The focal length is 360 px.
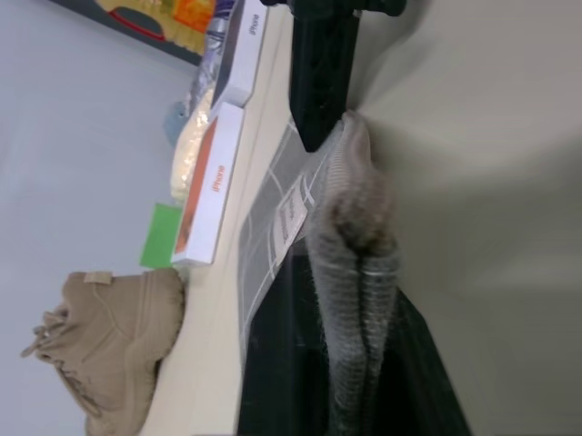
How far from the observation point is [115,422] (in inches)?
17.17

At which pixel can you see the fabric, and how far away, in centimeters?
[357,272], 5.8 centimeters

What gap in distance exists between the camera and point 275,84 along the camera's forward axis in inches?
12.25

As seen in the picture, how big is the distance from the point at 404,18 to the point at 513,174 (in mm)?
99

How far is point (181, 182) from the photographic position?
51.8 centimetres

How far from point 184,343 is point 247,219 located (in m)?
0.17

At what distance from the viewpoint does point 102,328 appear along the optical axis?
0.37 meters

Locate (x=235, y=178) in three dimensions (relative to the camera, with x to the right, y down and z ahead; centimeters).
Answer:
(-5.3, -4.1, 35.3)

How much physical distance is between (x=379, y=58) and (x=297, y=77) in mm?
38

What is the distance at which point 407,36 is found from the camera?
0.474 feet

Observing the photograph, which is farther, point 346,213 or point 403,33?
point 403,33

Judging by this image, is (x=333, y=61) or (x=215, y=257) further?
(x=215, y=257)

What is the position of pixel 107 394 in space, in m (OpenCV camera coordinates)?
(-0.211, 0.203, 0.414)

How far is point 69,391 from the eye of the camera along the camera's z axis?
0.40 metres

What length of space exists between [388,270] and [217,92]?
1.329 ft

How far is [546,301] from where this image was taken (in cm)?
7.4

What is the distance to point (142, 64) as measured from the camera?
838 millimetres

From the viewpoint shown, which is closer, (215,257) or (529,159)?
(529,159)
